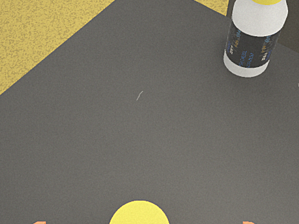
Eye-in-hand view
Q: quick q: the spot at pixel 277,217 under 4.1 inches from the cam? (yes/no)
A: no
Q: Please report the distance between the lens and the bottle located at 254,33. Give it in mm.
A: 271 millimeters
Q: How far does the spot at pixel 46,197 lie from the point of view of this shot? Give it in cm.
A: 27.9 centimeters
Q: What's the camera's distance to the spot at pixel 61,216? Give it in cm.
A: 26.9 centimeters
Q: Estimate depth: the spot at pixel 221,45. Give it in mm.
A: 347 millimeters
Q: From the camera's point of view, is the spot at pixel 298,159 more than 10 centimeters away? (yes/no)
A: yes
